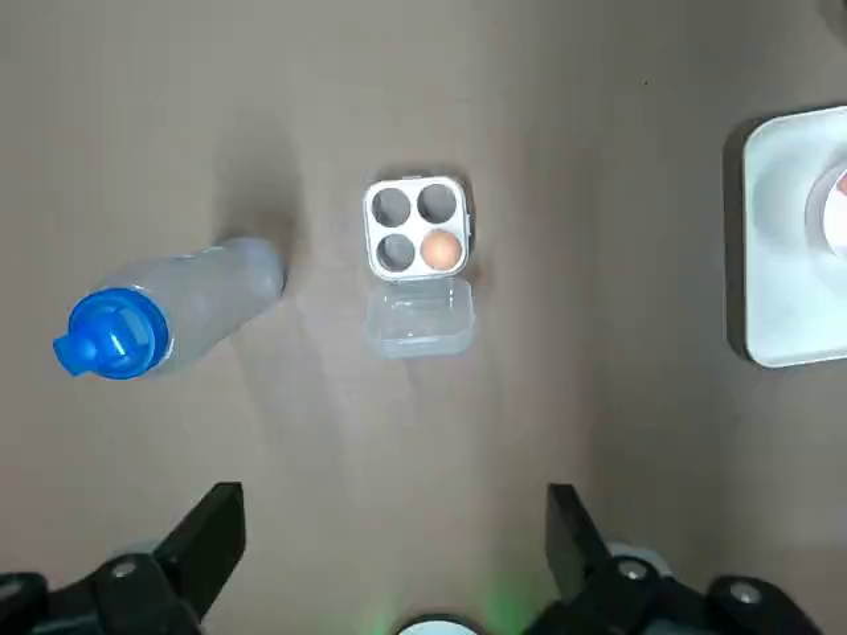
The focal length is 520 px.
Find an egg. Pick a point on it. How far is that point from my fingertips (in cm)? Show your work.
Where the fingertips would meet: pixel (398, 491), depth ~ 15.6 cm
Egg: pixel (442, 249), depth ~ 50.9 cm
Forward = object depth - fingertip depth = 50.9 - 15.6 = 35.3 cm
Right of the fingertips ~ 2.5 cm
Down from the fingertips ~ -12.5 cm
Distance = sqrt(forward**2 + right**2 + down**2) = sqrt(35.3**2 + 2.5**2 + (-12.5)**2) = 37.5 cm
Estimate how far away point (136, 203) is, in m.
0.559
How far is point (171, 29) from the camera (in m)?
0.513
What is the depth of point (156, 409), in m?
0.622
